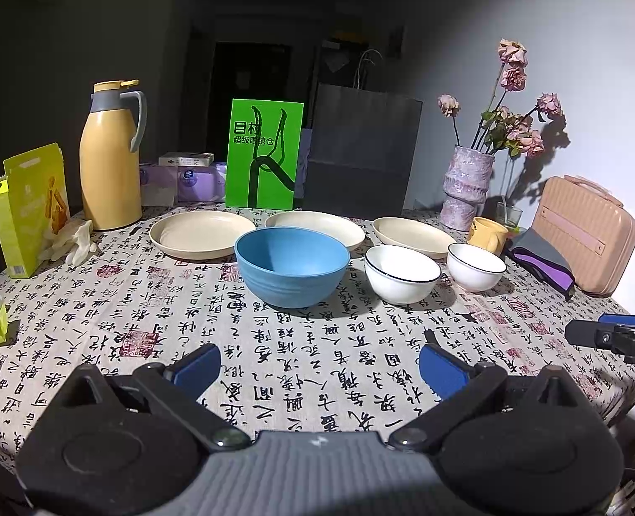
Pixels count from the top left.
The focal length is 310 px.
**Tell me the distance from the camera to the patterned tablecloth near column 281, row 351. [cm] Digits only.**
33.4

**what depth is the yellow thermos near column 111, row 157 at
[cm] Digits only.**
50.2

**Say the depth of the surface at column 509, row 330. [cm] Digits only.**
41.5

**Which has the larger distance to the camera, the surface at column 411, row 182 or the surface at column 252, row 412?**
surface at column 411, row 182

